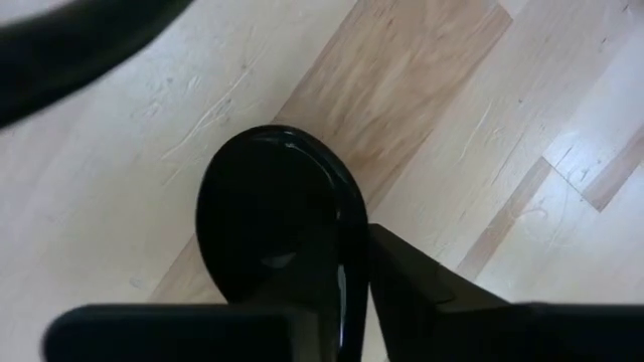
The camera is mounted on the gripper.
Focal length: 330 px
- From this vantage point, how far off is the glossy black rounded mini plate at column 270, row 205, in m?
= 0.106
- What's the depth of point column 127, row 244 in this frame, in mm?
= 100
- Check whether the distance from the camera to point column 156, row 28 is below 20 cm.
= yes
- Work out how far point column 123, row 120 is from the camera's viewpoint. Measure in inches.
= 3.6
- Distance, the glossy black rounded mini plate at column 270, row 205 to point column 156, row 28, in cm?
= 6.0
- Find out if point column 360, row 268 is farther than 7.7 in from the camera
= no
